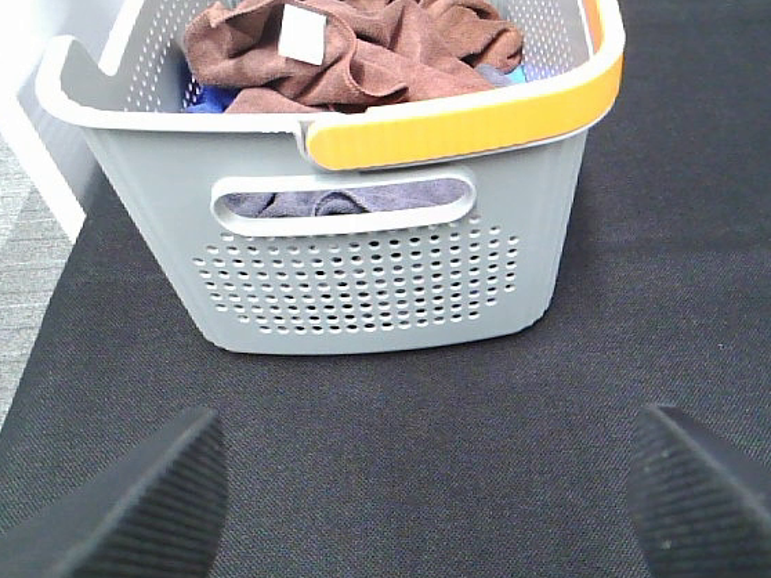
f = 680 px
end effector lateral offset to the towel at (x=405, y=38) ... Left by 1 centimeter
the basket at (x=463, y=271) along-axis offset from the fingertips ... 24 centimeters
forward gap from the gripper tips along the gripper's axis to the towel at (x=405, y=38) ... 43 centimeters
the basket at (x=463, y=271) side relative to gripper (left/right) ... Right
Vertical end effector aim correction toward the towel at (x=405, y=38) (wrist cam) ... Up
